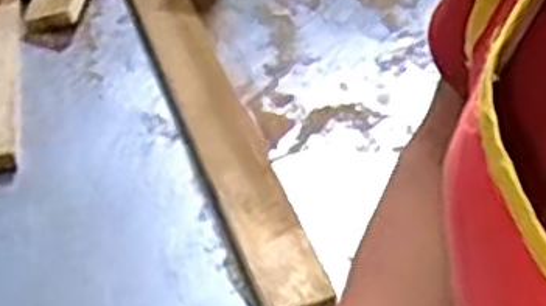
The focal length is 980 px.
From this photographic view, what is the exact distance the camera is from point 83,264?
2.440ft

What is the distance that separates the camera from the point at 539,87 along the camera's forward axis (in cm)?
26.3

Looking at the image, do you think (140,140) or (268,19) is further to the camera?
(268,19)

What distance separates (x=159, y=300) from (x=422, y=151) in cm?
32.6

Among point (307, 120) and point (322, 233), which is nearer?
point (322, 233)

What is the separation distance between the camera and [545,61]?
0.261 meters

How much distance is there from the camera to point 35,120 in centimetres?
86.2

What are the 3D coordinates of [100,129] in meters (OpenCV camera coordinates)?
(-0.149, -0.020, 0.856)

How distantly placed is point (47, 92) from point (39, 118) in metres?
0.045

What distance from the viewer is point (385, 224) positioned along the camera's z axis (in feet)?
1.420

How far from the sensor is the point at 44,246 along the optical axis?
2.505 ft

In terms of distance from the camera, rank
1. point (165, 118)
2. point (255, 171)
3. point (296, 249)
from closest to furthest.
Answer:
1. point (296, 249)
2. point (255, 171)
3. point (165, 118)

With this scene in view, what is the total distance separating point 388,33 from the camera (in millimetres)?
970

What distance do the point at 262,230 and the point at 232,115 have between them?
0.524 ft

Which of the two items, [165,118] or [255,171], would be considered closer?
[255,171]

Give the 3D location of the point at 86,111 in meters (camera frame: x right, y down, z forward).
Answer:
(-0.165, -0.037, 0.878)

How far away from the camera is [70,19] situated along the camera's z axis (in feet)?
3.238

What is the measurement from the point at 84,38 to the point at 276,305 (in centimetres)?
41.6

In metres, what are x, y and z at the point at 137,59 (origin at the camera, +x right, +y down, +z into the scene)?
(-0.131, -0.091, 0.957)

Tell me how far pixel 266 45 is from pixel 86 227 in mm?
281

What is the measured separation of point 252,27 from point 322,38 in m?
0.070

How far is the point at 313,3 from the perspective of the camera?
39.72 inches

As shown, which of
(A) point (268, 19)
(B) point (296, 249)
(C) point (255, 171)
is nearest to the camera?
(B) point (296, 249)
